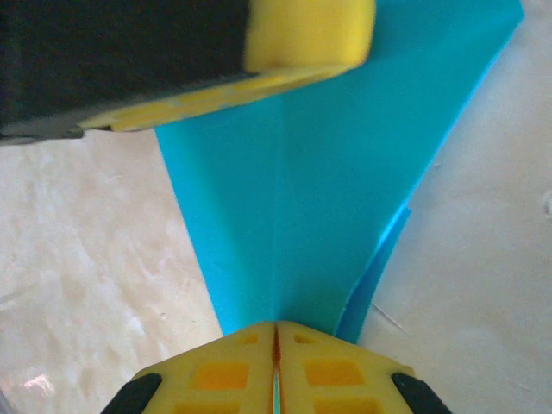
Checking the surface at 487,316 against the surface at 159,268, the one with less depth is the surface at 487,316.
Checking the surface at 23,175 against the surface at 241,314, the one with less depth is the surface at 241,314.
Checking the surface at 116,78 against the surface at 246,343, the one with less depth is the surface at 116,78.
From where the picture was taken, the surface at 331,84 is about three inches away.
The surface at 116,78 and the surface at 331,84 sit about two inches from each other.
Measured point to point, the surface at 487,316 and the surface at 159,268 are four inches apart.
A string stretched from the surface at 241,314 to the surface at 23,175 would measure seven inches.
